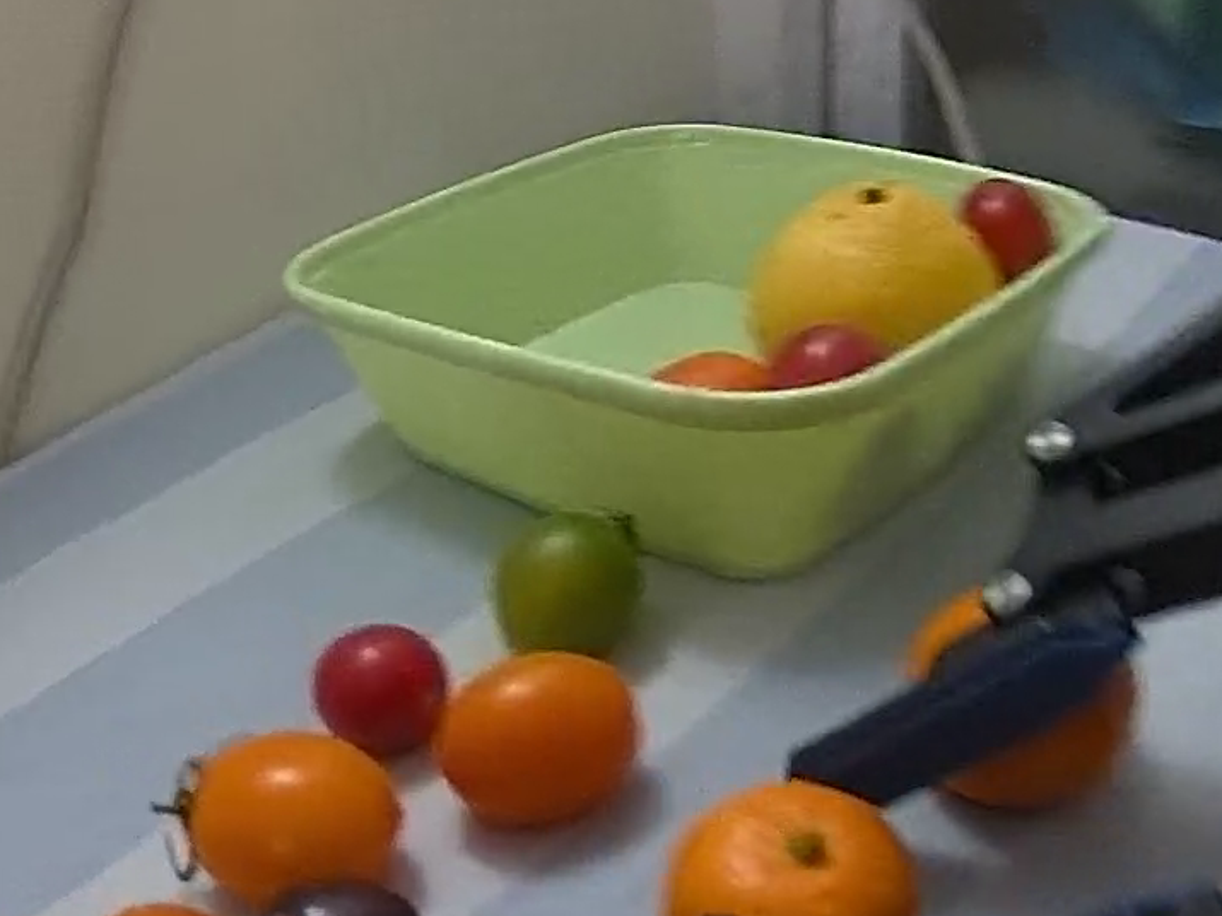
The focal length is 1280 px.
Input: Would a 50 mm gap between the fingers be wide enough for the orange tomato at (542,737)?
Output: Yes.
Input: To place the light green basket at (542,381) at the orange tomato at (542,737), would a person move it down or up in the picture?
Output: Down.
Input: For the large yellow fruit at (884,258) to reach the location of the orange tomato at (542,737), what distances along the camera's left/right, up/down and forward/back are needed?
Output: 84 mm left, 109 mm down, 75 mm back.
Input: For a robot that picked up the light green basket at (542,381), which way would it carry it to reach the large yellow fruit at (884,258), left or right in the frame?
Output: Right.
Input: Is the small red tomato at (381,682) down or up from the large yellow fruit at (884,258), going by the image?
Output: Down.
Input: left or right: which way must the small red tomato at (381,682) shift to be centred horizontally in the frame?
Output: Right.
